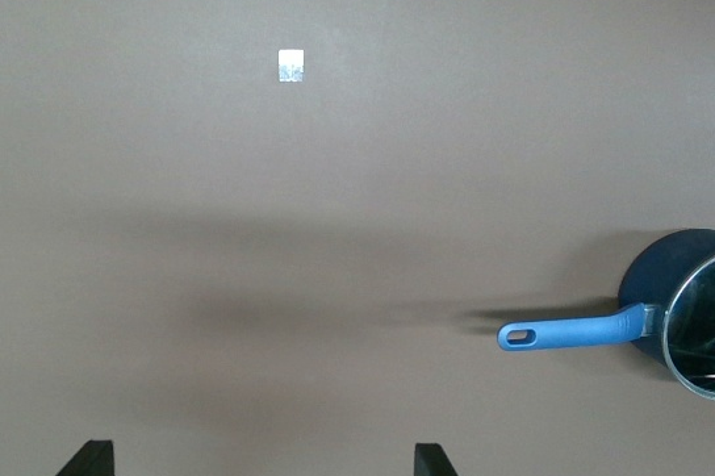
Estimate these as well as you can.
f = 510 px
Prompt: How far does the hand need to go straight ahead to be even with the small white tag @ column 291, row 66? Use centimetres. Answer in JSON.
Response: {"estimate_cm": 36.8}

